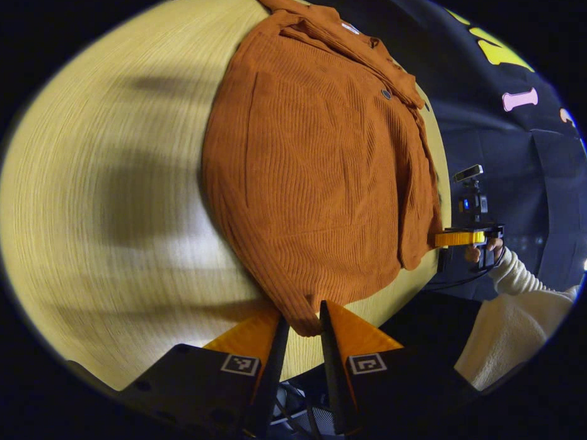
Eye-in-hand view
<question>Which one's further back, pixel x=355, y=185 or pixel x=388, y=217?</question>
<answer>pixel x=388, y=217</answer>
<question>Please tell me whether pixel x=157, y=263 or the orange ribbed garment at pixel x=313, y=168 is farther from the camera.</question>
<answer>orange ribbed garment at pixel x=313, y=168</answer>
<question>Check: pixel x=346, y=221 nearer than 20 inches to camera?</question>
<answer>yes</answer>
<question>Depth to pixel x=192, y=312, please. Give it in inches. Number only.</question>
<answer>3.8</answer>
<question>Kindly provide the distance between the orange ribbed garment at pixel x=313, y=168 and pixel x=360, y=347. Give it in inches. Number only.</question>
<answer>5.2</answer>
